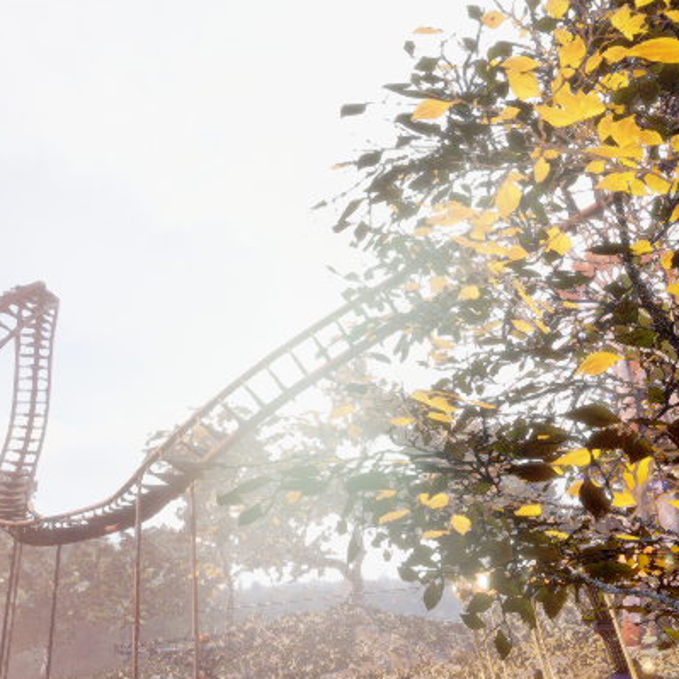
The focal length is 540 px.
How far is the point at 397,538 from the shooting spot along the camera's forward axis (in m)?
4.95

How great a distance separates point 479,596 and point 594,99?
3.28 meters

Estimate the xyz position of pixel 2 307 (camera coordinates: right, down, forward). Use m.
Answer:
(-17.26, -1.67, 25.96)

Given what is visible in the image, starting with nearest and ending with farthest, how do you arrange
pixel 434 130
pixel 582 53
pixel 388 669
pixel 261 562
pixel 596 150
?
1. pixel 596 150
2. pixel 582 53
3. pixel 434 130
4. pixel 388 669
5. pixel 261 562

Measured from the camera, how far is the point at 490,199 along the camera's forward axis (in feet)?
13.0

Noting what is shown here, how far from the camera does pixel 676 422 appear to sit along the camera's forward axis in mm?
2733

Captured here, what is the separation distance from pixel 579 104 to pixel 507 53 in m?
0.60

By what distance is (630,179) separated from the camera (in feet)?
11.9

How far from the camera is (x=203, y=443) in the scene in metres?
57.2

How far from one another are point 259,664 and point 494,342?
6079 centimetres

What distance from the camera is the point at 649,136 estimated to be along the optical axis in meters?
3.48

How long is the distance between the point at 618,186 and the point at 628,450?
187cm

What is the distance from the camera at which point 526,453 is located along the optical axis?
8.46 ft

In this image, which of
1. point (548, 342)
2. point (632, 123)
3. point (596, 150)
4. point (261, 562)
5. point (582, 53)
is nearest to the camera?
point (596, 150)

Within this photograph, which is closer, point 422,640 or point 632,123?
point 632,123

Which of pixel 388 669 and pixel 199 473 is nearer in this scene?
pixel 199 473

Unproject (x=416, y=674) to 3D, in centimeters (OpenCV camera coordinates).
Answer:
(538, 2489, 4200)

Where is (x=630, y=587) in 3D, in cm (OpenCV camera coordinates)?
(211, 183, 433)

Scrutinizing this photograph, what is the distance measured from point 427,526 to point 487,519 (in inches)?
32.8

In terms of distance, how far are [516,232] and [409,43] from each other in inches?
59.5

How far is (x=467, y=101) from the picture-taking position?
3.53m

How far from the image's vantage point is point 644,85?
354cm

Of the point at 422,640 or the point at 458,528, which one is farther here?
the point at 422,640
